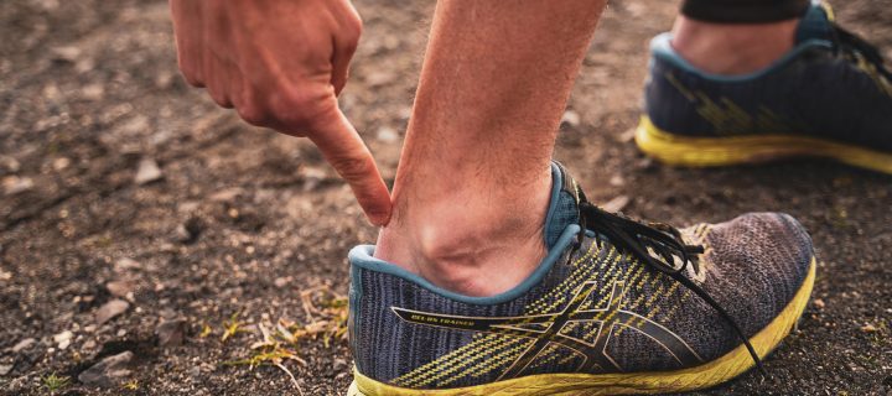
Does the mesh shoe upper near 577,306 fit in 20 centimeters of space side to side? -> yes
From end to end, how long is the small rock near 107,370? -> 3.6 centimeters
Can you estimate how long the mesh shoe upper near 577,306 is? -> 26.4 centimeters
